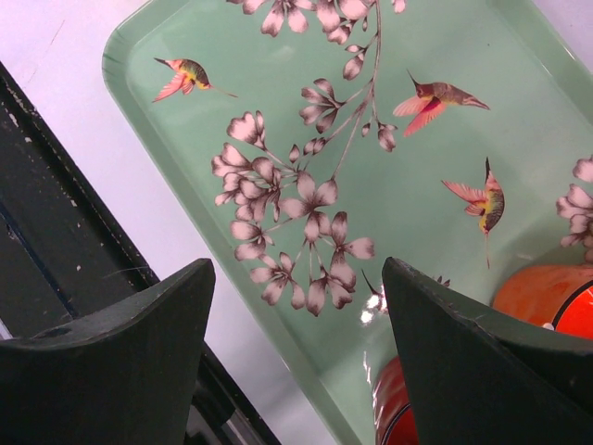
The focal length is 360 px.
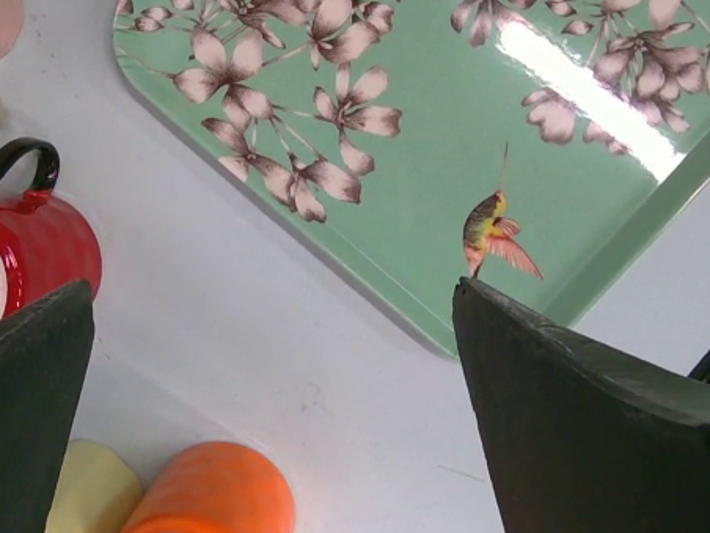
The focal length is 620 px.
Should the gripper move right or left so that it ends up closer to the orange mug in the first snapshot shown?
Right.
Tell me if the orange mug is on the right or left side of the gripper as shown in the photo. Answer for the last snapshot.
Left.
